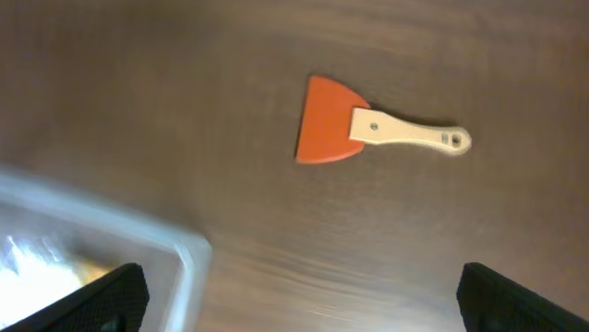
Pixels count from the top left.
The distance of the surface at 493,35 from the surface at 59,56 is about 50.8cm.
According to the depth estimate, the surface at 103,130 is 36.9cm from the camera.
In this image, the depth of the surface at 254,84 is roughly 36.9cm.
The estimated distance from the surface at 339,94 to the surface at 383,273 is 20.1cm.
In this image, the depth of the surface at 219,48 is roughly 37.3cm.
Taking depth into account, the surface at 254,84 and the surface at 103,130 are 18.0cm apart.
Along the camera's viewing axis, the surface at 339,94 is 35.6cm out.
